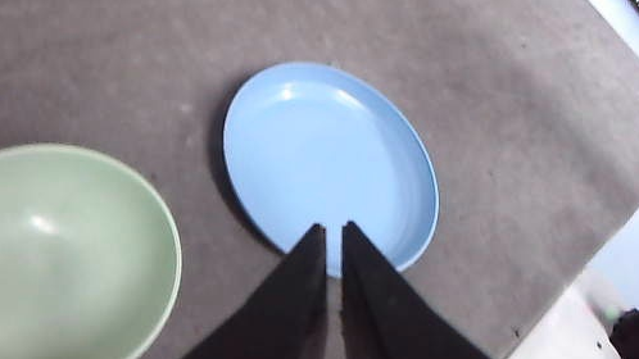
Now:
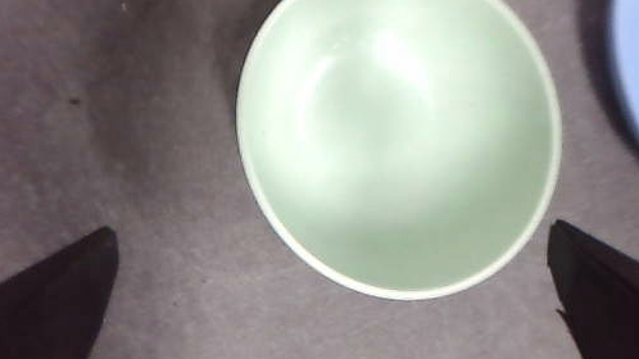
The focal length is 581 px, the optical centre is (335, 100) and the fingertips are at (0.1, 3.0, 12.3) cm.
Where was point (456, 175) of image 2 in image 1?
[117, 300]
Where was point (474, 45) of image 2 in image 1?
[112, 199]
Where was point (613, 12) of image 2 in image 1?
[225, 157]
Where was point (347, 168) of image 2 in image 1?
[23, 324]
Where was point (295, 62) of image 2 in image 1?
out of view
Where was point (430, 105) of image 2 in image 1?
[87, 255]
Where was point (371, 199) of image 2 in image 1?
[51, 339]
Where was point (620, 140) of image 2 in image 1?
[261, 245]
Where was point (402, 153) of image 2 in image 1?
[71, 297]
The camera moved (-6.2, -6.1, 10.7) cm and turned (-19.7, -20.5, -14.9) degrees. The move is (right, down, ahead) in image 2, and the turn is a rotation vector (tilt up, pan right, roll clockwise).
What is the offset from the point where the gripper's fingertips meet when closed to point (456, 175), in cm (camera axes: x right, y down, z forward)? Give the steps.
Same point in image 1: (117, 300)
Lens distortion: small
Corrected for the turn = (117, 300) rotated by (19.7, 20.5, 14.9) degrees = (324, 57)
Parallax in x = 324 - 456 = -132 px
Pixels from centre = 324 - 335 = -11 px
Depth = (focal length * move right - pixels from centre * move ahead) / parallax = (581 * (-6.2) - (-11) * 10.7) / (-132) = (-3602.2 - (-117.7)) / (-132) = -3484.5 / (-132) = 26.4 cm
Right of the camera = (x - centre x) * depth / focal length = (456 - 335) * 26.4 / 581 = 5.5 cm
Down from the camera = (y - centre y) * depth / focal length = (175 - 100) * 26.4 / 581 = 3.4 cm
From the fingertips = (right, down, depth) - fingertips = (5.5, 3.4, 26.4) - (0.1, 3.0, 12.3) = (5.4, 0.4, 14.1) cm
Would the fingertips close on that exact spot? no
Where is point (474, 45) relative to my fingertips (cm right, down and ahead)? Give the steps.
Same point in image 1: (112, 199)
Lens distortion: small
Corrected for the turn = (112, 199) rotated by (19.7, 20.5, 14.9) degrees = (337, -34)
Parallax in x = 337 - 474 = -137 px
Pixels from centre = 337 - 335 = 2 px
Depth = (focal length * move right - pixels from centre * move ahead) / parallax = (581 * (-6.2) - 2 * 10.7) / (-137) = (-3602.2 - 21.4) / (-137) = -3623.6 / (-137) = 26.4 cm
Right of the camera = (x - centre x) * depth / focal length = (474 - 335) * 26.4 / 581 = 6.3 cm
Down from the camera = (y - centre y) * depth / focal length = (45 - 100) * 26.4 / 581 = -2.5 cm
From the fingertips = (right, down, depth) - fingertips = (6.3, -2.5, 26.4) - (0.1, 3.0, 12.3) = (6.2, -5.5, 14.1) cm
Would the fingertips close on that exact spot? no
